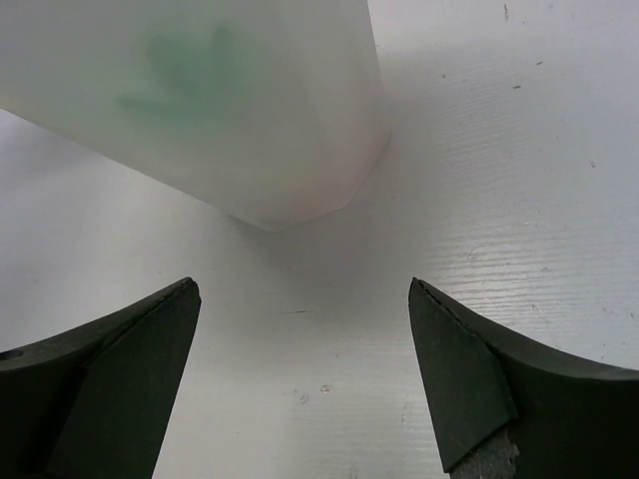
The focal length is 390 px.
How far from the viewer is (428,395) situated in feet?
0.415

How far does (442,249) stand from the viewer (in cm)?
24.2

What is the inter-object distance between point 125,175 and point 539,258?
36.8 cm

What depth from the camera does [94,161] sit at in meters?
0.415

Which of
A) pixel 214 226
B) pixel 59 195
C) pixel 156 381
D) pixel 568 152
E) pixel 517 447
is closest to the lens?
pixel 517 447

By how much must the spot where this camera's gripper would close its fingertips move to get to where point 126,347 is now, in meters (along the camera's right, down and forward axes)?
(-0.041, 0.008, -0.055)

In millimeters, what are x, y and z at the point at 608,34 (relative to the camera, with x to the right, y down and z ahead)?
(183, -134, 245)

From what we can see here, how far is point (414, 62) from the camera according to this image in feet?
0.972

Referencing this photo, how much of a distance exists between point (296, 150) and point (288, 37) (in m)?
0.063

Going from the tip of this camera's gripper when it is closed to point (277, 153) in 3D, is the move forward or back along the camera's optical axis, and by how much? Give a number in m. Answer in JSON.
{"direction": "forward", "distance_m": 0.053}

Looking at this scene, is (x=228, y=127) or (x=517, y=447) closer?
(x=517, y=447)

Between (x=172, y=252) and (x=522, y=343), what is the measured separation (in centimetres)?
29.5

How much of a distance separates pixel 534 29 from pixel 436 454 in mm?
281

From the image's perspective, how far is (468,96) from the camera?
269mm

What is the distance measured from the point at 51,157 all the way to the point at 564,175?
512 millimetres

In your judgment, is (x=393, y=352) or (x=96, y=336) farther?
(x=393, y=352)

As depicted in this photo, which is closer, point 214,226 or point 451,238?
point 451,238

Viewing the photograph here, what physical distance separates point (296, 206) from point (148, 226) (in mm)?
165

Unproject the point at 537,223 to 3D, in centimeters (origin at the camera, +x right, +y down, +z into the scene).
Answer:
(12.6, -1.3, 22.5)

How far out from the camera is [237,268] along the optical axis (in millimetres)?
297

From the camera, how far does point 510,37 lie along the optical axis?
10.69 inches

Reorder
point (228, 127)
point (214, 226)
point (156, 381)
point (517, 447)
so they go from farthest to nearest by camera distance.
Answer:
point (214, 226)
point (228, 127)
point (156, 381)
point (517, 447)

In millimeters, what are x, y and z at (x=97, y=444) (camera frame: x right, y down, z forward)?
(-47, 42, 82)

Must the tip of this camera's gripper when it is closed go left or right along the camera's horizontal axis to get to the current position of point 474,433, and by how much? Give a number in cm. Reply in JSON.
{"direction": "right", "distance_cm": 4.2}

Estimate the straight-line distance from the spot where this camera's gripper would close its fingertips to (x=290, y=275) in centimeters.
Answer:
12.9

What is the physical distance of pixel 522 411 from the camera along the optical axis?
69 mm

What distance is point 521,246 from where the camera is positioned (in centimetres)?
22.4
